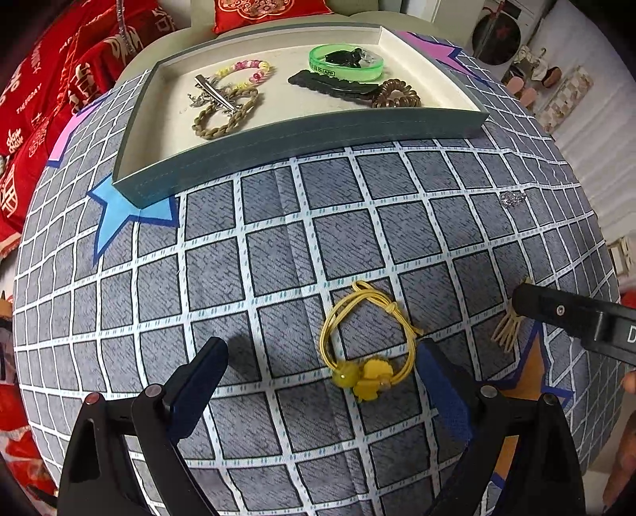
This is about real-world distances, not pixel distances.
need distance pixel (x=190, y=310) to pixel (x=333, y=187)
4.4 inches.
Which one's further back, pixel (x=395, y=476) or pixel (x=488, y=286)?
Pixel (x=488, y=286).
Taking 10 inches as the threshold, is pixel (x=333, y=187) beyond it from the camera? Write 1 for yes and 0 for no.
0
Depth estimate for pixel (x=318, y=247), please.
5.3 inches.
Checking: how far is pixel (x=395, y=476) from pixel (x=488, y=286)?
5.1 inches.
